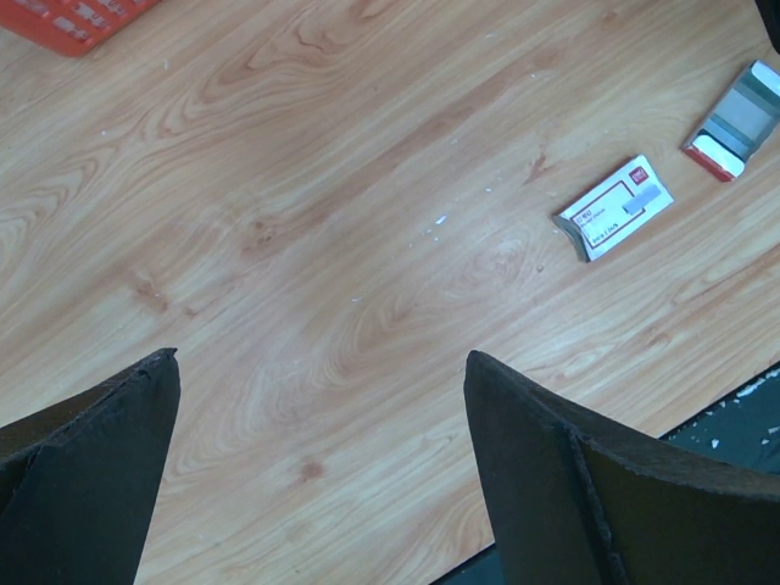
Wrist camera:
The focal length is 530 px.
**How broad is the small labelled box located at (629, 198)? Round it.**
About 4 centimetres.

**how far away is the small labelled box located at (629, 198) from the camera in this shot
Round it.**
Maybe 35 centimetres.

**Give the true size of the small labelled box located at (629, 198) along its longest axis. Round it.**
I'd guess 7 centimetres.

